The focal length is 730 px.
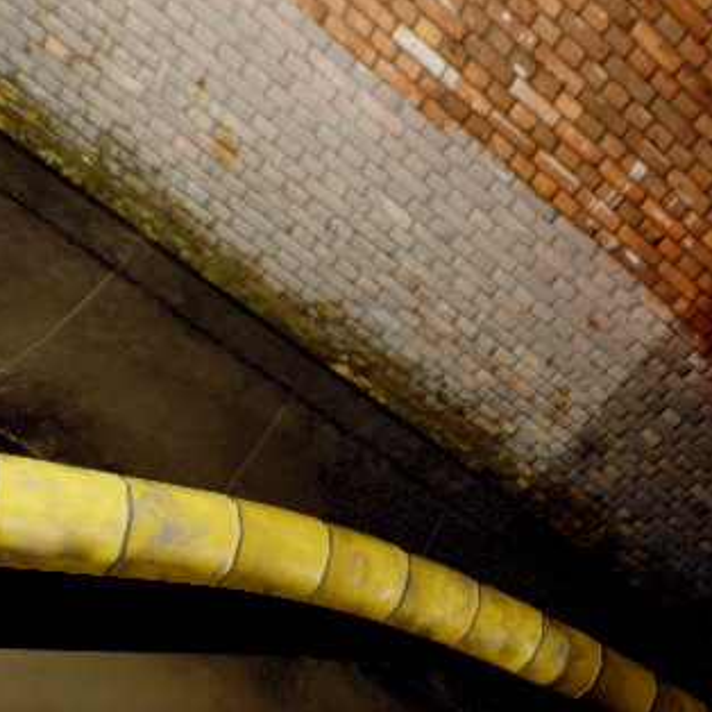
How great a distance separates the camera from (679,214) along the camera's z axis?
405 centimetres

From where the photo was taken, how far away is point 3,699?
111 inches

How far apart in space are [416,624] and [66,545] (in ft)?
5.77

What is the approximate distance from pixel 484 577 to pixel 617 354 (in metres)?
1.71

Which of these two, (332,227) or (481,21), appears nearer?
(481,21)

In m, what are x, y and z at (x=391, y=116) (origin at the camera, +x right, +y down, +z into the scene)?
(0.23, -1.25, 4.29)

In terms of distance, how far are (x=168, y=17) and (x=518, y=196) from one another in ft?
6.71

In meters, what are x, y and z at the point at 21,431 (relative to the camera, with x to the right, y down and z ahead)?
(-1.61, 0.41, 3.85)

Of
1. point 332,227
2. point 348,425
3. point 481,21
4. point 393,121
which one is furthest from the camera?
point 348,425

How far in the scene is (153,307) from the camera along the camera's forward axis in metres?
4.77

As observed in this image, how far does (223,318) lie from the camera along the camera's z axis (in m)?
4.84

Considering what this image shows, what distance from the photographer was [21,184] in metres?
4.83

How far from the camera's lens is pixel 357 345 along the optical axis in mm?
4818

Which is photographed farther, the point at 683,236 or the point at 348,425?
the point at 348,425

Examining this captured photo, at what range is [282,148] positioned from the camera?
14.8ft

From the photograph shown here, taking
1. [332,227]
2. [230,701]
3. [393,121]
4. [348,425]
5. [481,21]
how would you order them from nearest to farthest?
1. [230,701]
2. [481,21]
3. [393,121]
4. [332,227]
5. [348,425]

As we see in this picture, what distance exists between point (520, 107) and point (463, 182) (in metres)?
0.48

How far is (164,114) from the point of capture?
4595 mm

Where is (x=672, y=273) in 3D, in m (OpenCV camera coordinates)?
(1.85, -0.47, 4.17)

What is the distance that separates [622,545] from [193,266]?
3435 mm

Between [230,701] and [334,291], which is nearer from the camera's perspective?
[230,701]

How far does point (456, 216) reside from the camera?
173 inches

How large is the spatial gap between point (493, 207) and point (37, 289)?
262cm
